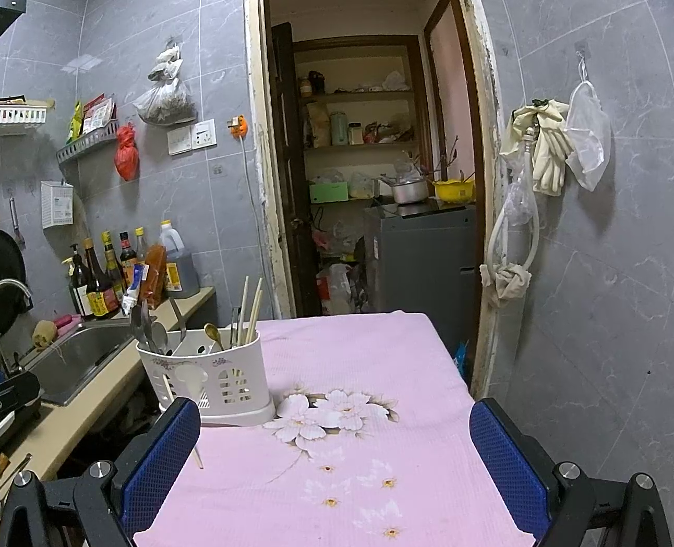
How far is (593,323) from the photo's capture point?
600 mm

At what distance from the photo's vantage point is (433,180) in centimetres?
203.9

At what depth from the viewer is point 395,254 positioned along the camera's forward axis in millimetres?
1358

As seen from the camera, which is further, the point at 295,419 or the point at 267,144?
the point at 267,144

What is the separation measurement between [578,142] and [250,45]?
940 mm

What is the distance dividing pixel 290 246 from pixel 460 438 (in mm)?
881

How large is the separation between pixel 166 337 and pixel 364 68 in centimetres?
226.3

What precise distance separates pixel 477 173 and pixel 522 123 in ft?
1.00

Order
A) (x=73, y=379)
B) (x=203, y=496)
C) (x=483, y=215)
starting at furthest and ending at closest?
(x=483, y=215), (x=73, y=379), (x=203, y=496)

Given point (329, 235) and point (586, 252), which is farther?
point (329, 235)

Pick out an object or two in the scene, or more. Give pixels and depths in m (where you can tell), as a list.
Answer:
- loose chopstick [197, 458]
- holder [207, 377]: 0.376 m

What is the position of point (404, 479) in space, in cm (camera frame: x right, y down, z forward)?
(7.5, 22.4, 29.4)

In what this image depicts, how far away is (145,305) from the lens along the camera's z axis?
0.38 meters

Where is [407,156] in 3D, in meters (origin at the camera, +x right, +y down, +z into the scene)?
(0.502, -0.849, 2.162)

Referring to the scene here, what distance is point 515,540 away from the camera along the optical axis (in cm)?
18.9

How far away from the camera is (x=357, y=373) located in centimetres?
51.3

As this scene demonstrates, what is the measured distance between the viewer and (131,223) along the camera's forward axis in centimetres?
96.6

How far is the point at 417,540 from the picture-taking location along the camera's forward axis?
21.7 centimetres
